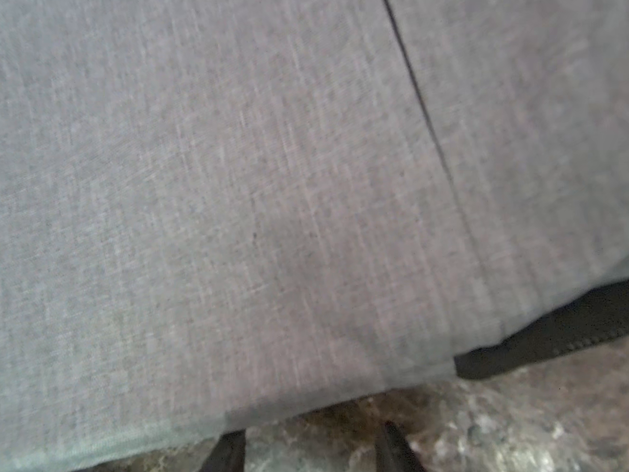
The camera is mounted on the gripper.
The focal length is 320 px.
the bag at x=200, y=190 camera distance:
4 inches
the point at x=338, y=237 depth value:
3 inches
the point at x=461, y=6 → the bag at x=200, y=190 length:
3 inches
